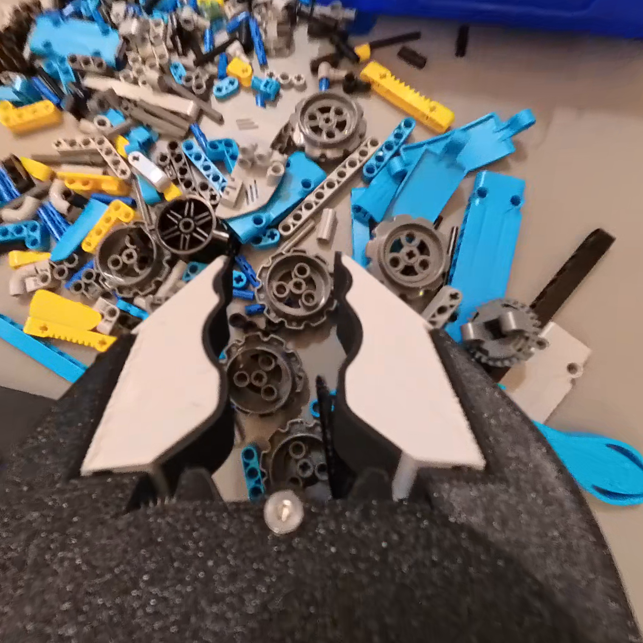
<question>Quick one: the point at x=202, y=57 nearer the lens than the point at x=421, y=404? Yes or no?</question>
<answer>No</answer>
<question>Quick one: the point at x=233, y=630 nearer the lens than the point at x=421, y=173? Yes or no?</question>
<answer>Yes</answer>
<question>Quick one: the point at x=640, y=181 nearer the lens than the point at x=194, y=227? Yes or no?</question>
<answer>No</answer>
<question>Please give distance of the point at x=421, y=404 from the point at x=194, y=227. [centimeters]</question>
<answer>13.1 cm</answer>
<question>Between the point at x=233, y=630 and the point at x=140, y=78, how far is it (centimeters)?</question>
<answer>23.6 cm</answer>
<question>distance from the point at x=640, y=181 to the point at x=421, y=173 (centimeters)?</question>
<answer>11.0 cm</answer>
